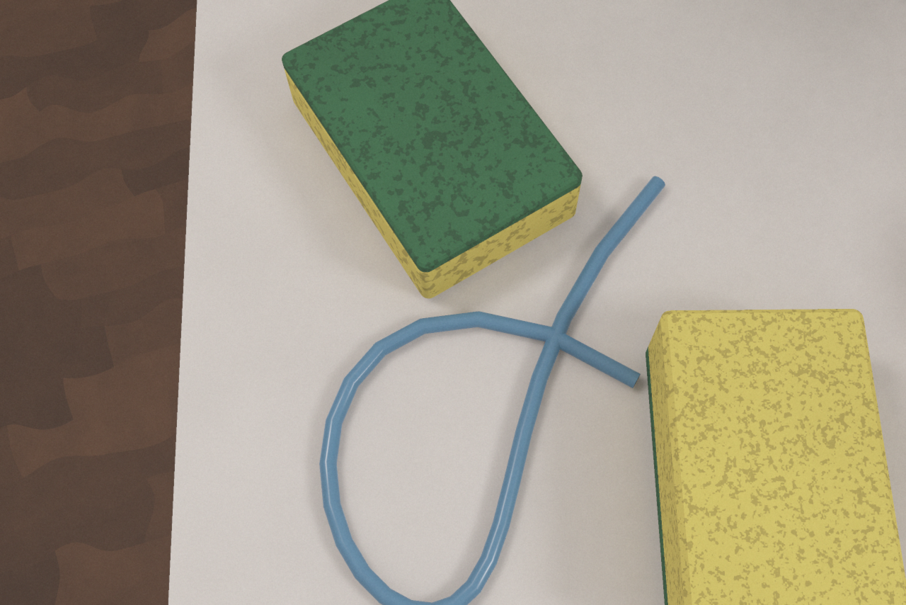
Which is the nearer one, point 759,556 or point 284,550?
point 759,556

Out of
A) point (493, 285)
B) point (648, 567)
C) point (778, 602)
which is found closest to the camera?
point (778, 602)

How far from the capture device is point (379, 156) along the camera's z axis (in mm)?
400

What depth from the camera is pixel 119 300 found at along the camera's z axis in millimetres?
1243

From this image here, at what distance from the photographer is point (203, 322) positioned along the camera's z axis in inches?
16.14

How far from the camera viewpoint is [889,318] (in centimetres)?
40.5

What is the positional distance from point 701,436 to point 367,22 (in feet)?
0.682

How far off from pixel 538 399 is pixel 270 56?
0.627 ft

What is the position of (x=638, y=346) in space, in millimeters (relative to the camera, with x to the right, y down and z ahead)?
(70, 17, 403)

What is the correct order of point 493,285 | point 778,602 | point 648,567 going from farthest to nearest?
point 493,285
point 648,567
point 778,602

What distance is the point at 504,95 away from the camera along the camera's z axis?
16.12 inches

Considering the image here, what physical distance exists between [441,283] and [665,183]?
103 millimetres

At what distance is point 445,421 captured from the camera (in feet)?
1.289

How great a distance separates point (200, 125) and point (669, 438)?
0.232m

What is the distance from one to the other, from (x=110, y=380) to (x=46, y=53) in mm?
468

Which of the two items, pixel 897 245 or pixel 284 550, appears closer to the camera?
pixel 284 550

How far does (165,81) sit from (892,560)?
47.25 inches

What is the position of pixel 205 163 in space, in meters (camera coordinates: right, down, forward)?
(-0.102, -0.057, 0.437)

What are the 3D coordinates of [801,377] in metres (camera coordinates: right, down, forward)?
(0.117, 0.025, 0.356)

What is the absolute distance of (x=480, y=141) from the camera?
402 millimetres

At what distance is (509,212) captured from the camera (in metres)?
0.390

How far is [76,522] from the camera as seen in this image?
1.144 m
